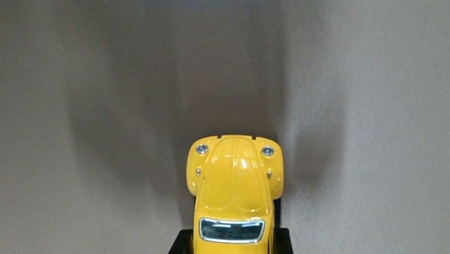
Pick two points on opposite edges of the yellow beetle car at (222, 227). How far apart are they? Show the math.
True size ≈ 3.3 cm
Opposite edges: (193, 227), (273, 227)
Size in pixels = 273 − 193 = 80 px
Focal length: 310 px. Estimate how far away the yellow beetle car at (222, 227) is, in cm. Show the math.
Distance = focal length × true size ÷ size in pixels = 310 × 3.3 ÷ 80 = 12.8 cm
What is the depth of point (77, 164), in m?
0.167
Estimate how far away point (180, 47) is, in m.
0.150
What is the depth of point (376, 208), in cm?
16.2
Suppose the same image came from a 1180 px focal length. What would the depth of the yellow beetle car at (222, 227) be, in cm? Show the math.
Distance = focal length × true size ÷ size in pixels = 1180 × 3.3 ÷ 80 = 48.7 cm
